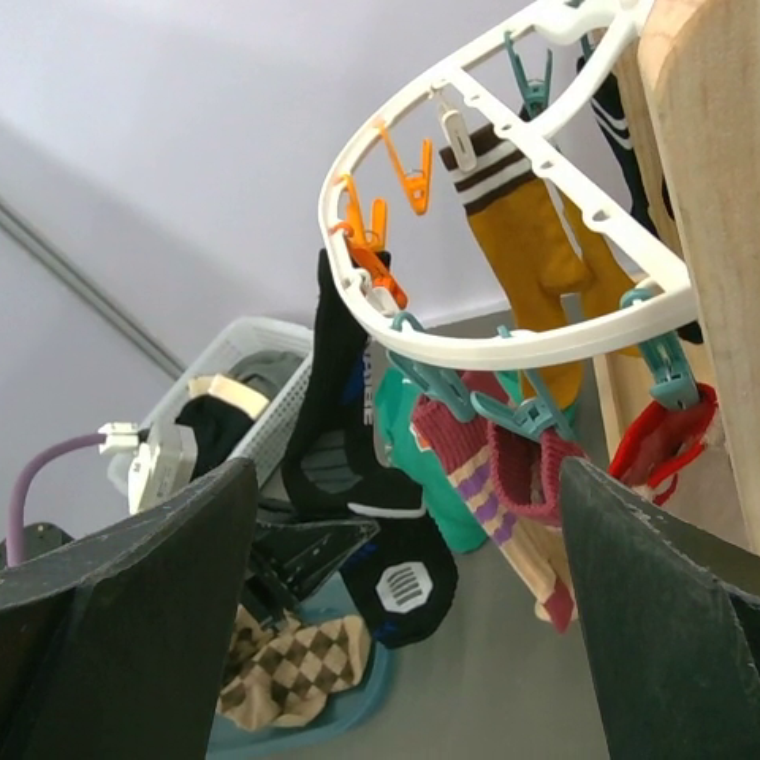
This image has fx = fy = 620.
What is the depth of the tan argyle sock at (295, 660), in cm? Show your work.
Physical size ≈ 11.4 cm
Edges: (289, 727), (299, 620)
Size in the image = sqrt((299 - 289)^2 + (727 - 620)^2) = 107 px
Depth = focal length * physical size / size in the image = 620 * 11.4 / 107 = 66.1 cm
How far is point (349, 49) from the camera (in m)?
0.72
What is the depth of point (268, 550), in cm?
41.1
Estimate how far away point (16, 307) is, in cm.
99.0
